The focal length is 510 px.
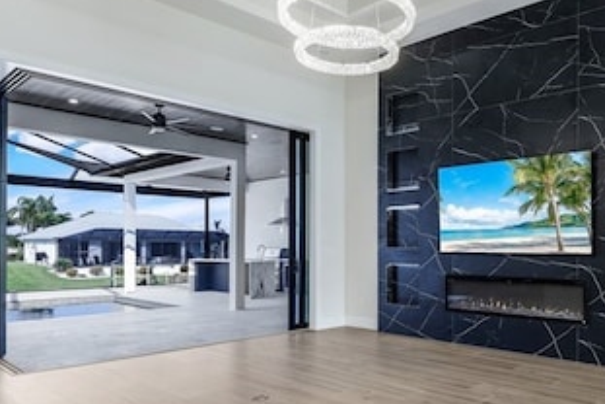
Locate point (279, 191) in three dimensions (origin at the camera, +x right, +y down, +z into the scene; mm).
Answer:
(-525, -233, 14644)

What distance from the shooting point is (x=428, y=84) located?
6.49 m

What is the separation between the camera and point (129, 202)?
15.7 metres

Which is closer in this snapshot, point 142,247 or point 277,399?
point 277,399

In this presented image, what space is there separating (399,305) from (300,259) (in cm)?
168

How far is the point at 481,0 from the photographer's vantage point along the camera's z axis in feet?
17.6

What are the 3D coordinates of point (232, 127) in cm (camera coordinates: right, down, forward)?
(-114, -128, 957)

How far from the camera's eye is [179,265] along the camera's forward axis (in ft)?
58.3

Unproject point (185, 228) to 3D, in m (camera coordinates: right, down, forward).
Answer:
(-3.97, 1.05, 19.25)

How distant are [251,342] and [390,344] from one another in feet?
5.60

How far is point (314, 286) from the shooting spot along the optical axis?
7.32 meters

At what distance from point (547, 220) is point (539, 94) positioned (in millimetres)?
1367

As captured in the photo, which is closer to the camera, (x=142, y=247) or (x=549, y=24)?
(x=549, y=24)

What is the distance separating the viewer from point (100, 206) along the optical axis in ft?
61.0

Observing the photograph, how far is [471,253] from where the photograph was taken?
228 inches

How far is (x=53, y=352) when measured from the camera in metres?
6.11

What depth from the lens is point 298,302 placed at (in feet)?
24.4

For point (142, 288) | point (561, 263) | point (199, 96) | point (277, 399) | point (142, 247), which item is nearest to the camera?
point (277, 399)

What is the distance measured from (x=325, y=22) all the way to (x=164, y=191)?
12.9m

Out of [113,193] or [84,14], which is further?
[113,193]

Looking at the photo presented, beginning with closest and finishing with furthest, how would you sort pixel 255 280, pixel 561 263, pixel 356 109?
pixel 561 263 < pixel 356 109 < pixel 255 280

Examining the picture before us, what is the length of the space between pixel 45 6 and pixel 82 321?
5249mm

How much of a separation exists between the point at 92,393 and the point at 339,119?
4953mm
